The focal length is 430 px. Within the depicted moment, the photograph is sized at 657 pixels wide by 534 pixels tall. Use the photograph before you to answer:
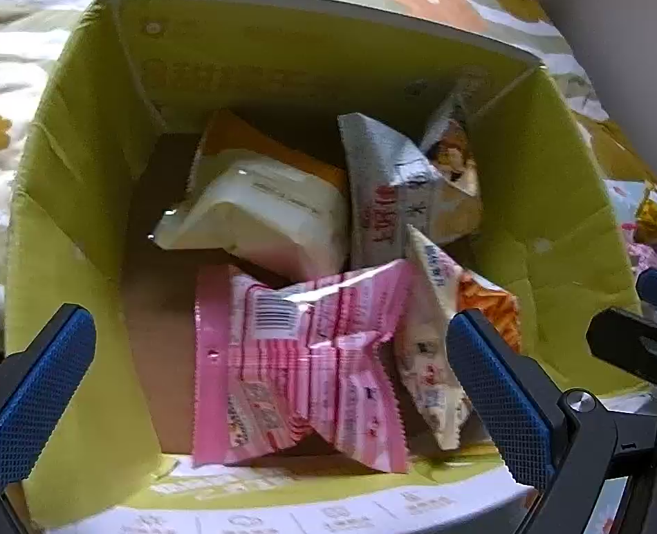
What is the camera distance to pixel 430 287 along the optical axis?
21.6 cm

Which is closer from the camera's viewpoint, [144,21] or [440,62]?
[144,21]

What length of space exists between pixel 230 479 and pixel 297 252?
5.01 inches

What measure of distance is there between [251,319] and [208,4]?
16.3 cm

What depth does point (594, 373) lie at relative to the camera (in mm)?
237

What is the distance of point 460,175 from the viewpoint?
257 millimetres

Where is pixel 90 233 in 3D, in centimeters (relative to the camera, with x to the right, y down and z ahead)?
(-11.8, -1.3, 18.7)

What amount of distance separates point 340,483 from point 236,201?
0.15m

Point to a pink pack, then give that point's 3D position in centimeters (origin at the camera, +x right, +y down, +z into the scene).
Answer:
[300,360], at (-1.2, 4.3, 19.3)

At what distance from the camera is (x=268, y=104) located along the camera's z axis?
10.31 inches

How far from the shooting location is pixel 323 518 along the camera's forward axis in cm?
14.6

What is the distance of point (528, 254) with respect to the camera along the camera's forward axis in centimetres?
29.3

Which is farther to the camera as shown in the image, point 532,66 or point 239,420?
point 532,66

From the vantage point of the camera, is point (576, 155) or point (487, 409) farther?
point (576, 155)

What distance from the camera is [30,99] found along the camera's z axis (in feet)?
1.35

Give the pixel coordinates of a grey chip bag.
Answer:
(401,180)

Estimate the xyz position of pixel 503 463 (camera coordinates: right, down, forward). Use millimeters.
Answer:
(90, 102, 186)

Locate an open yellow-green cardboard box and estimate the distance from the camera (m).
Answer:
(64, 209), 0.157 m

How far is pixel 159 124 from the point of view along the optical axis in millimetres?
260

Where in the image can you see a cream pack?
(259, 216)

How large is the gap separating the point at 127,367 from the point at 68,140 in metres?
0.12
